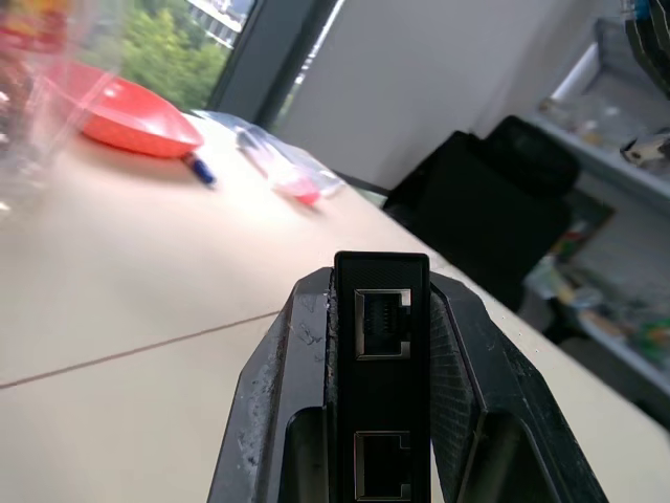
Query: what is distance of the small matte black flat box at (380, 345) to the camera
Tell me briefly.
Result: The camera is separated from the small matte black flat box at (380, 345) by 8.1 cm.
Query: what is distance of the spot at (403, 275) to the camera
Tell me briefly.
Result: The camera is separated from the spot at (403, 275) by 8.4 cm.
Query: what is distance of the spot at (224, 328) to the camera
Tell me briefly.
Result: The camera is separated from the spot at (224, 328) by 26.1 cm.
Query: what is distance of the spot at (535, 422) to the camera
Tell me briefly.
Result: The camera is separated from the spot at (535, 422) by 5.8 cm.
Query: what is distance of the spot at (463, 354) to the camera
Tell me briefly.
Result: The camera is separated from the spot at (463, 354) by 6.6 cm.
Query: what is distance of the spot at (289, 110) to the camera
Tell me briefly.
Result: The camera is separated from the spot at (289, 110) by 91.8 cm.
